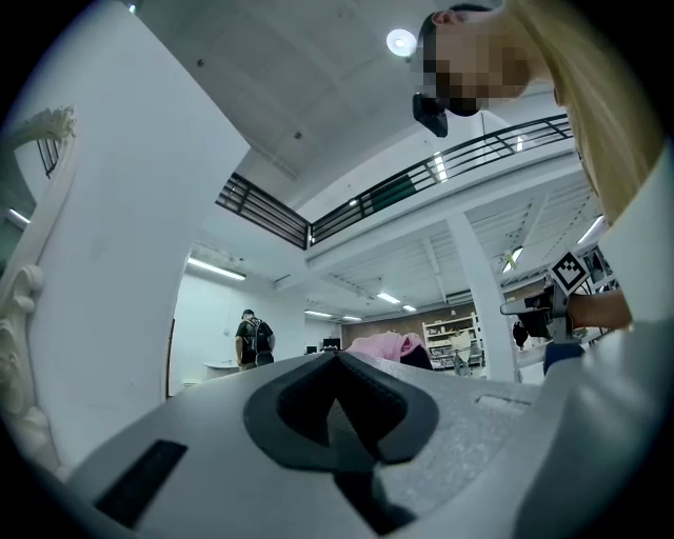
Question: depth of the spot at pixel (216, 186)
Answer: 0.53 meters.

Question: From this vantage point, how far off is the spot at pixel (239, 208)?
Answer: 2.29 meters.

Question: In this picture, how far from the camera is the spot at pixel (367, 157)?
Answer: 3.46 meters.

Question: What distance separates the spot at pixel (286, 267) from the spot at pixel (240, 258)?
Answer: 0.89 meters.

Question: Need depth of the spot at pixel (222, 371) from the camera.
Answer: 1.95 meters.

